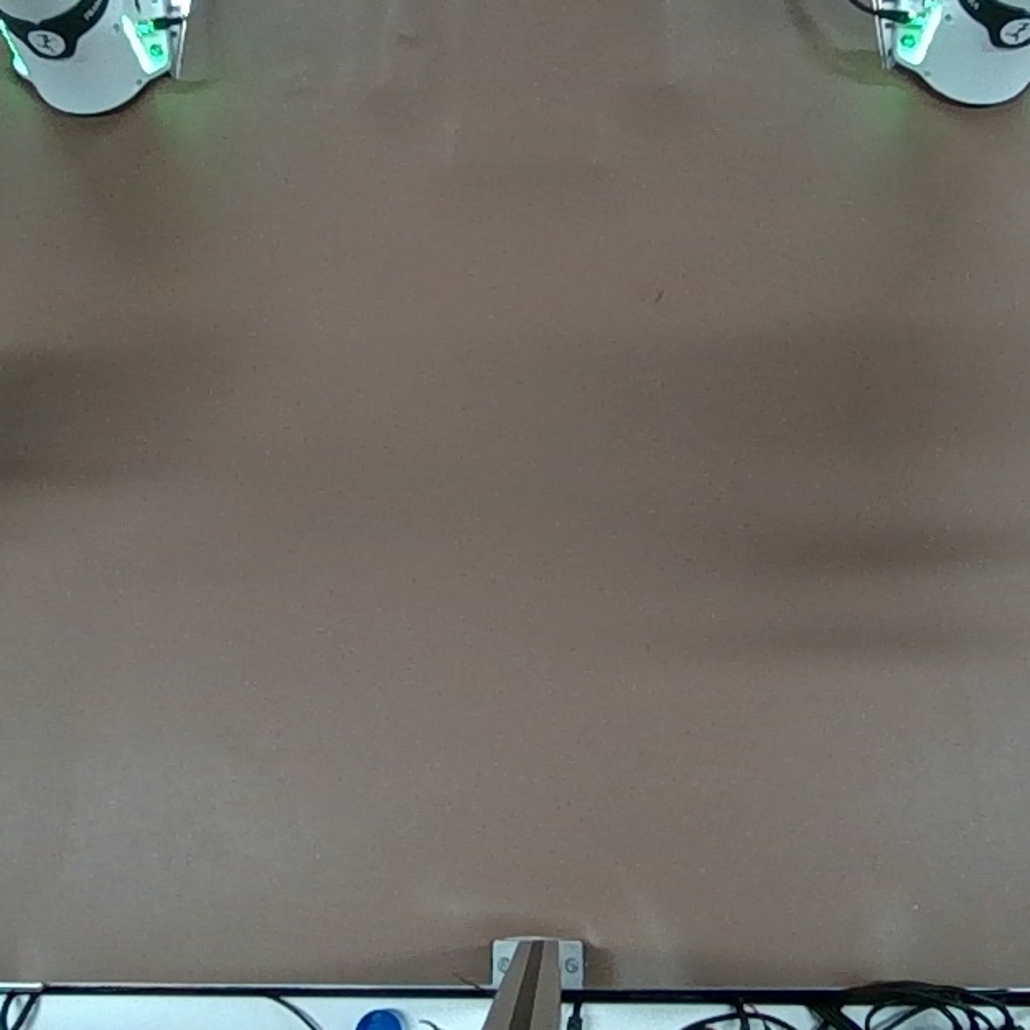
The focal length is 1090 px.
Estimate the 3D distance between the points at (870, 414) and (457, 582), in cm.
46.7
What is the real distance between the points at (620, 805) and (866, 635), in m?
0.289
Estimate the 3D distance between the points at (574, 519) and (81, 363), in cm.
56.4
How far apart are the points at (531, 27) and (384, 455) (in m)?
0.566
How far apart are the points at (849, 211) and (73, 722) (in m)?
0.980
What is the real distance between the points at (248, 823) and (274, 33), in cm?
91.8
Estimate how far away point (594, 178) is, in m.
1.246
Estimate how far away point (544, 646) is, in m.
1.062
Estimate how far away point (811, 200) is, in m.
1.235
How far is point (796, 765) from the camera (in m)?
1.018
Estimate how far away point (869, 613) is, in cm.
106.7
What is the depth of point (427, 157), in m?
1.259
